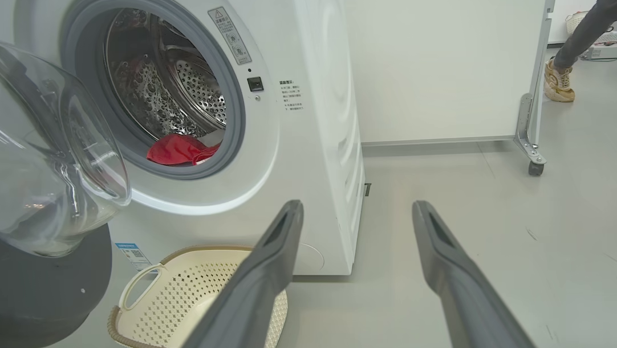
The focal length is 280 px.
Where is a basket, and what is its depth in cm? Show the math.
Location: (153, 325)
Edges: (131, 347), (204, 246)
Span in the image = √((204 - 131)² + (347 - 246)²) = 125 px
True span ≈ 22.8 cm
Distance from the camera = focal length × true span / span in the image = 280 × 22.8 / 125 = 51.1 cm
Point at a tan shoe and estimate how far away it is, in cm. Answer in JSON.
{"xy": [558, 91], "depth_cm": 135.4}
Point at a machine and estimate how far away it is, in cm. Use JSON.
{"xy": [211, 28], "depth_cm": 39.0}
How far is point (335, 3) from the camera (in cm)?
59.3
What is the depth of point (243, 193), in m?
0.545
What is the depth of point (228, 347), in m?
0.061
